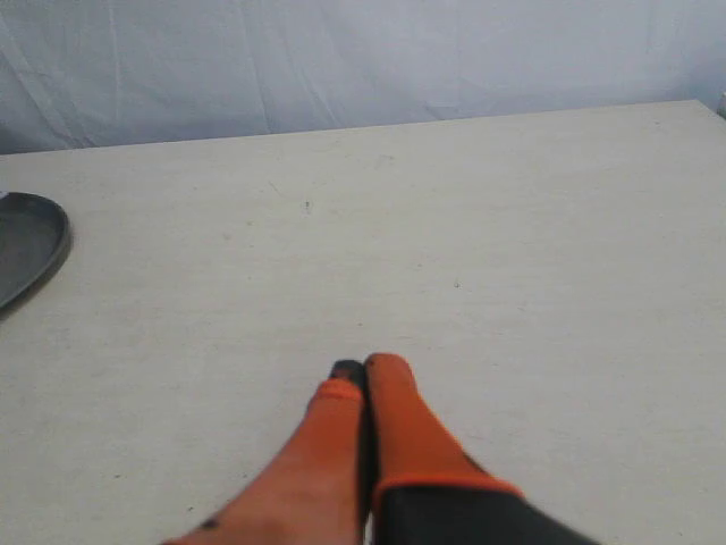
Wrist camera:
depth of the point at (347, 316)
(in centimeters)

40.5

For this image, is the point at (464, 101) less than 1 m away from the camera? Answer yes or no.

yes

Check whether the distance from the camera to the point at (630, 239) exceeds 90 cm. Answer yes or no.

no

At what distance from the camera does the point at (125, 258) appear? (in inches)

19.3

